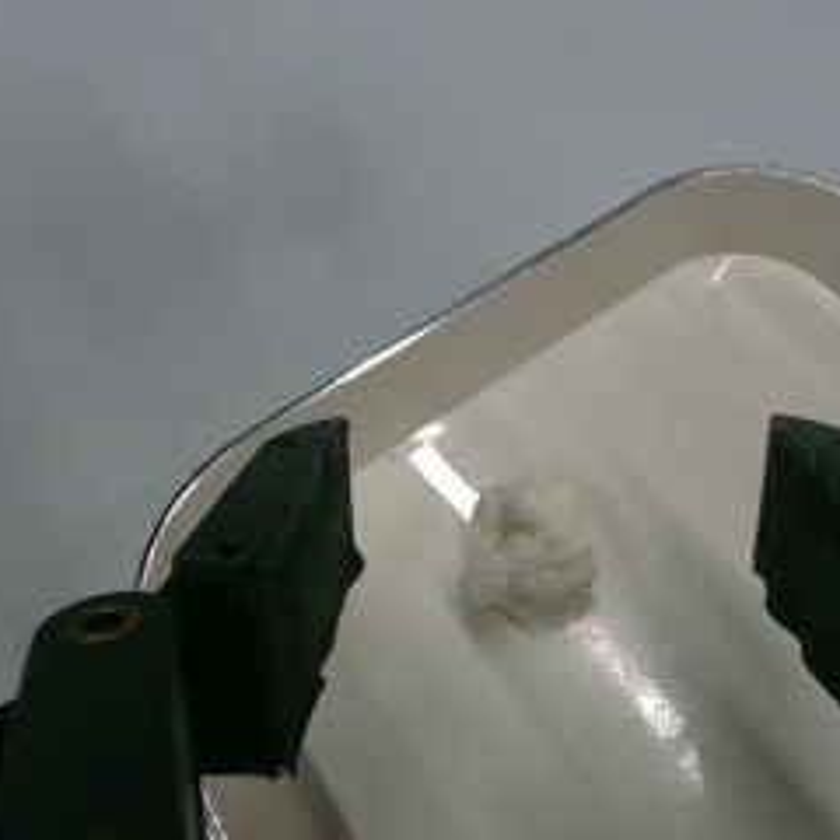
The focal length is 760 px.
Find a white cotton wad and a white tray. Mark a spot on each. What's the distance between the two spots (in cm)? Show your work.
White cotton wad: pixel (533, 561), depth ~ 11.6 cm
White tray: pixel (635, 719), depth ~ 11.6 cm
Offset across the image ~ 2.9 cm
Depth offset = 11.6 - 11.6 = 0.0 cm
Straight-line distance = sqrt(offset across the image**2 + depth offset**2) = sqrt(2.9**2 + 0.0**2) = 2.9 cm
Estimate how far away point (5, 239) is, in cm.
18.3
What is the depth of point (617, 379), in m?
0.148
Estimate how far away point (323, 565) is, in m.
0.080
